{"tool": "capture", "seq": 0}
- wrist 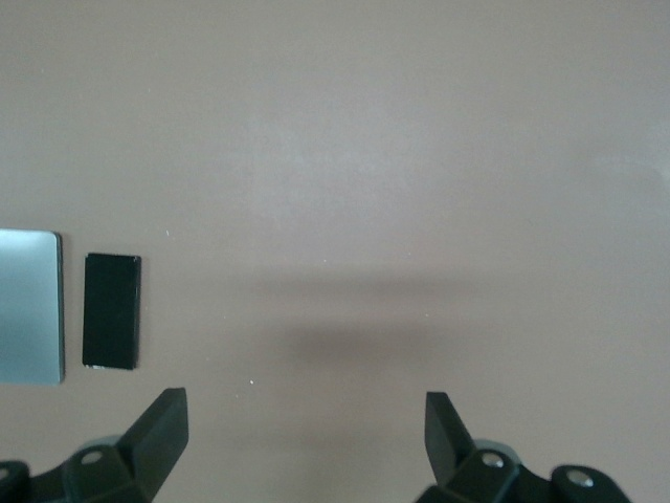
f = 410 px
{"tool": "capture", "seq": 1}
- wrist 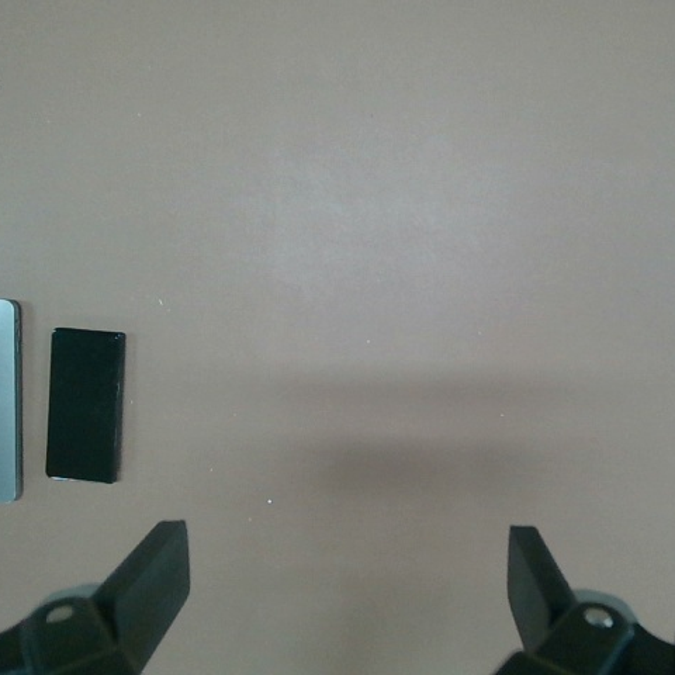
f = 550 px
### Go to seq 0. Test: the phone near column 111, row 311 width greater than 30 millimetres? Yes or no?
Yes.

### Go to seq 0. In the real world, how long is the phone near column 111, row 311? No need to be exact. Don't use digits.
One hundred fifty-six millimetres.

